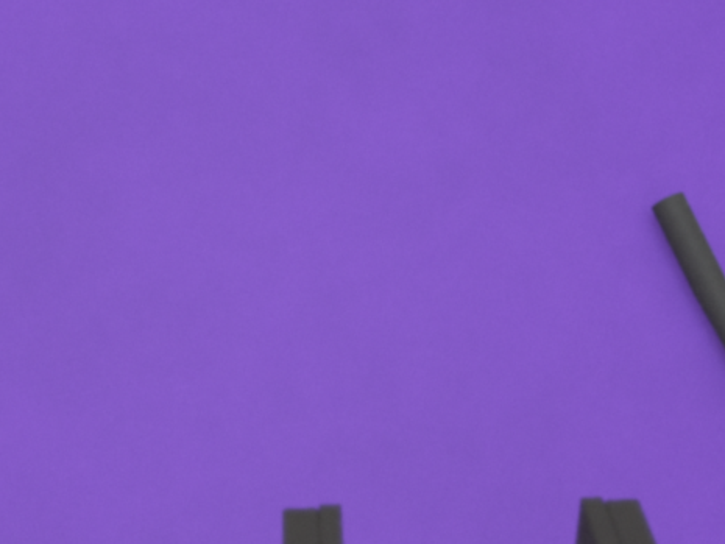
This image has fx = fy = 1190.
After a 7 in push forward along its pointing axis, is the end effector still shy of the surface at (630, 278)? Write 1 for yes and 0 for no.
0
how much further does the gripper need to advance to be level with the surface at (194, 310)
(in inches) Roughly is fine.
3
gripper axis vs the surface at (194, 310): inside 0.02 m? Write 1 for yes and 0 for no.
0
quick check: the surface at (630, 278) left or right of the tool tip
right
